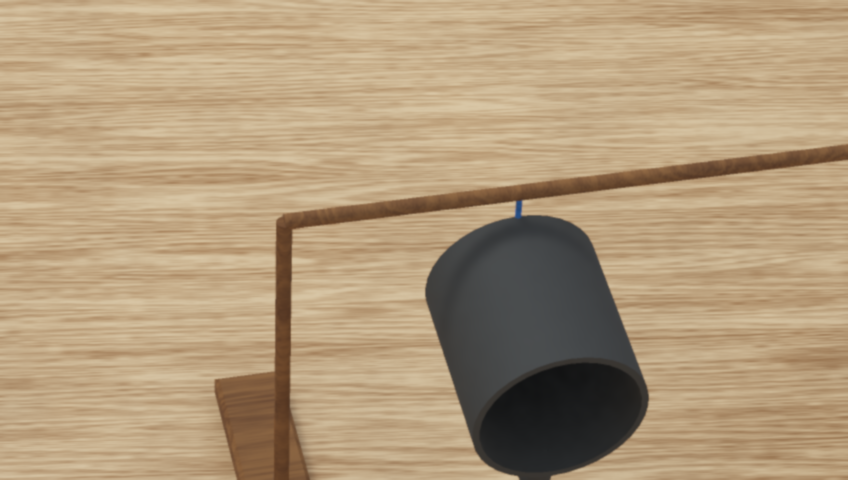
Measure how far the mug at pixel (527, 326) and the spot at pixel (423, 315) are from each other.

Roughly 0.8 feet

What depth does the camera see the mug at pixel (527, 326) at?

Roughly 4.0 feet

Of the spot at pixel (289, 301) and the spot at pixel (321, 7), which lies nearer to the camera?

The spot at pixel (289, 301)

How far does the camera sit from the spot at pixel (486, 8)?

Roughly 5.3 feet

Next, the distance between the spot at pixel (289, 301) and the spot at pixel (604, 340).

Roughly 0.4 feet

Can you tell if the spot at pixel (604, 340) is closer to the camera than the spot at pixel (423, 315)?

Yep

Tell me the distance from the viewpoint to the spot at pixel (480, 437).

Roughly 4.1 feet

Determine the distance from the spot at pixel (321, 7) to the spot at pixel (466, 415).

Roughly 1.4 feet

